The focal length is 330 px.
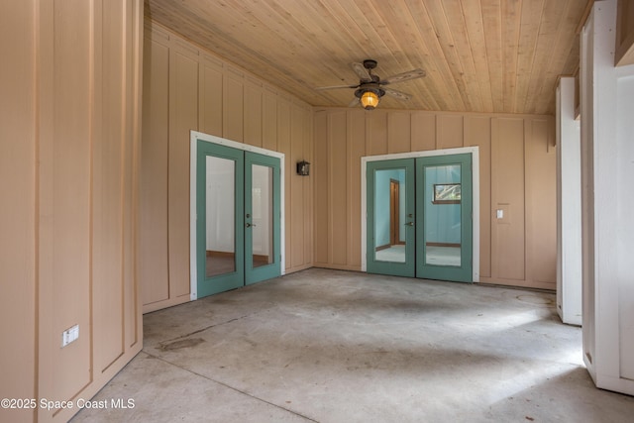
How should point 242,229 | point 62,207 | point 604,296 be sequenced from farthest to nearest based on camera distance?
point 242,229 → point 604,296 → point 62,207

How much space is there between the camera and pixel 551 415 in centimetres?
215

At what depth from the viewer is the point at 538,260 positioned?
5688mm

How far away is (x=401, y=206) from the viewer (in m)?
6.73

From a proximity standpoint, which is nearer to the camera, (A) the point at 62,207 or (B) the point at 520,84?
(A) the point at 62,207

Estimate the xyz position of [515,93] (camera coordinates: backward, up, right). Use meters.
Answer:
(-4.95, 1.75, 2.94)

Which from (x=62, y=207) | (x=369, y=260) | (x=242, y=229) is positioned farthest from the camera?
(x=369, y=260)

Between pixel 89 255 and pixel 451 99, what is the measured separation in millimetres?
5564

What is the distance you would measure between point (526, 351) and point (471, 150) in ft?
12.9

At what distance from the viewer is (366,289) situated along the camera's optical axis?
18.5ft

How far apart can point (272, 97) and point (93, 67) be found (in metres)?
4.35

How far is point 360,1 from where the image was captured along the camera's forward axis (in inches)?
129

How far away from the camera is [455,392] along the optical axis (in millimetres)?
2422

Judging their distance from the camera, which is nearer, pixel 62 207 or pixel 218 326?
pixel 62 207

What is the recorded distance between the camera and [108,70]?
8.32 ft

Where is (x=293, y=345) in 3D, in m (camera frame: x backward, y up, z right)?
(-3.30, -1.32, -0.23)

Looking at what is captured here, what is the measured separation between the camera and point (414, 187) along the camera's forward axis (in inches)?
258

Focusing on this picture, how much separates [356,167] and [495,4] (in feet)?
14.6

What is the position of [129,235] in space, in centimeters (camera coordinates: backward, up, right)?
(-286, -20, -161)

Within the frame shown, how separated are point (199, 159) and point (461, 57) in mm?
3779

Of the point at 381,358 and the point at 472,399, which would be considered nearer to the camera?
the point at 472,399

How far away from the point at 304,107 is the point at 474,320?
5375mm

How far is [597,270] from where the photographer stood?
247 cm
